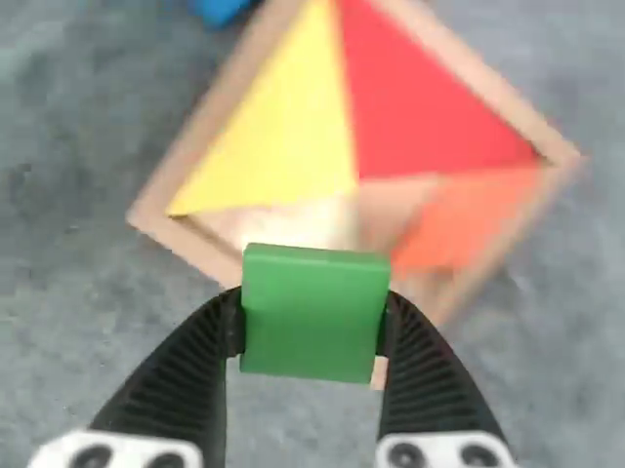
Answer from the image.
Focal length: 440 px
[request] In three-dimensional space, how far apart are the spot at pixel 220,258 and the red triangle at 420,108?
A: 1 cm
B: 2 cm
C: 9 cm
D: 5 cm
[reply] C
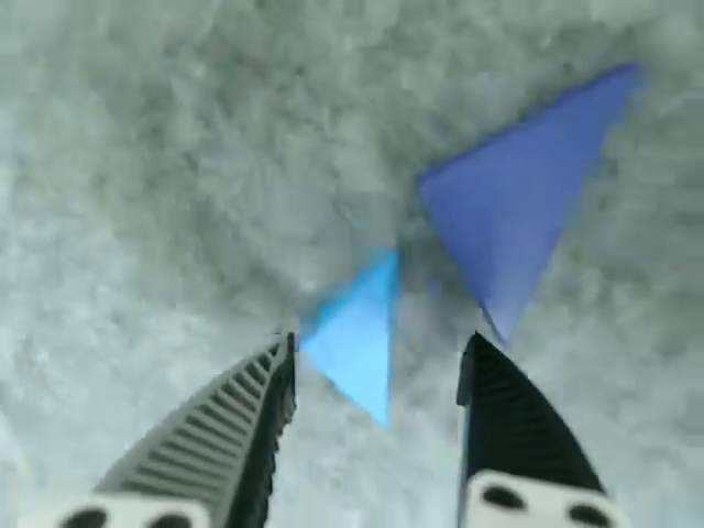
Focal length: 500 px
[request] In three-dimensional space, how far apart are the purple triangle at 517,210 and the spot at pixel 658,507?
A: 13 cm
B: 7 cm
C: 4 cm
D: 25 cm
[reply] A
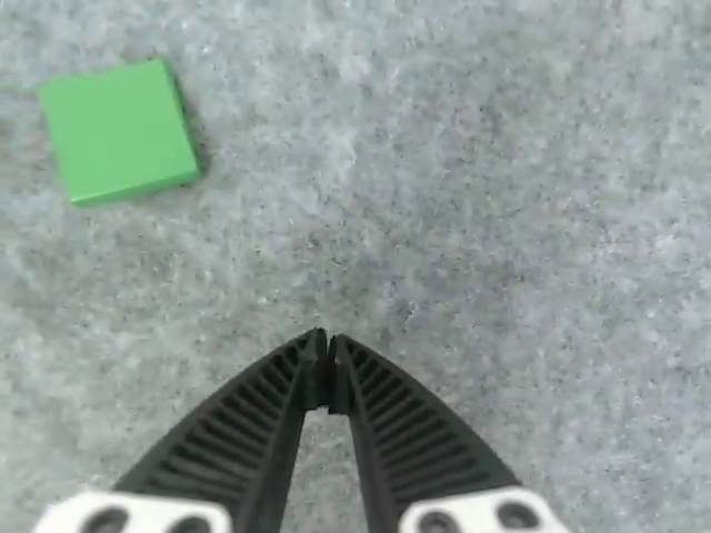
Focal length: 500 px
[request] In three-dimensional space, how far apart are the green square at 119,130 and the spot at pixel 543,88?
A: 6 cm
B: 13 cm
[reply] B
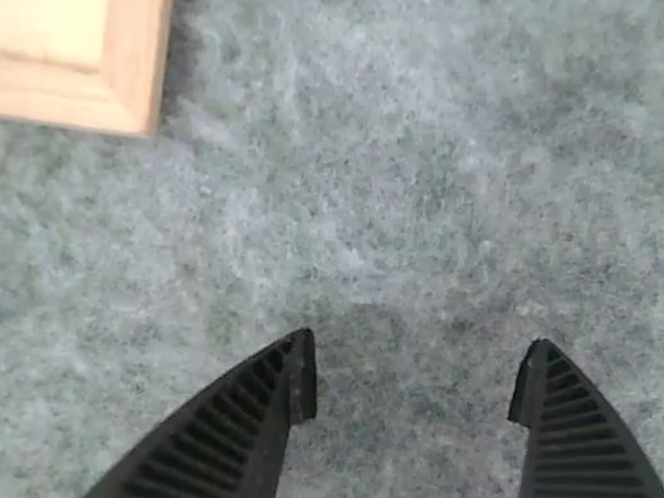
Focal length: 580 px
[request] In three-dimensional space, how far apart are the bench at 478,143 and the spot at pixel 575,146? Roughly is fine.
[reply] 2 cm
